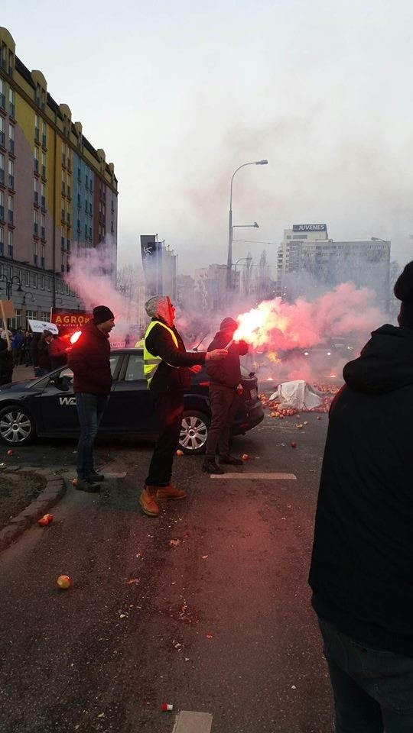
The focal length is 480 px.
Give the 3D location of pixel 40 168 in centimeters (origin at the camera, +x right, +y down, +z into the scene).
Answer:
(-1471, -1764, 4259)

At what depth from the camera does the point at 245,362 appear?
18578 millimetres

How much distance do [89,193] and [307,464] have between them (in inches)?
1879

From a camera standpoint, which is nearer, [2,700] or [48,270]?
[2,700]

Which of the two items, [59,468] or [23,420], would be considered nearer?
[59,468]

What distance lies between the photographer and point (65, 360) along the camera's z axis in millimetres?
12422

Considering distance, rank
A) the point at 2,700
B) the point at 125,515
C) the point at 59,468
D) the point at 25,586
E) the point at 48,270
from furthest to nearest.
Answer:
1. the point at 48,270
2. the point at 59,468
3. the point at 125,515
4. the point at 25,586
5. the point at 2,700

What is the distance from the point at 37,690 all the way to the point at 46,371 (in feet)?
38.2

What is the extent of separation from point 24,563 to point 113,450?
3762 mm

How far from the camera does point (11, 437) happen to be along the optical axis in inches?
302

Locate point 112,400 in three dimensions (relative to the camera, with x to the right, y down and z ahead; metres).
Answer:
(-1.44, 0.52, 7.32)

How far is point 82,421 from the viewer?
17.9 ft

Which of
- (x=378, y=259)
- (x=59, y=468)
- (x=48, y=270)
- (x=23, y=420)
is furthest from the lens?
(x=48, y=270)

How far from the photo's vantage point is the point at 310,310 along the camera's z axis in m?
16.5

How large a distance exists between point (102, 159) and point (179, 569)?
52.1 m

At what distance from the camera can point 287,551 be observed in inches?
156

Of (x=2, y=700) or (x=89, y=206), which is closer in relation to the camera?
(x=2, y=700)

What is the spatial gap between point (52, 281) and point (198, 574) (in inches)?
1832

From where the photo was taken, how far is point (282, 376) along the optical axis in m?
17.7

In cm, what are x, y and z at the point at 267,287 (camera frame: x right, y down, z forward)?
(363, -473, 2864)

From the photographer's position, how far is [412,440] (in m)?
1.23

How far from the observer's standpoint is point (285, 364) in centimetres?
1864

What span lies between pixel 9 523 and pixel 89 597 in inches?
60.4
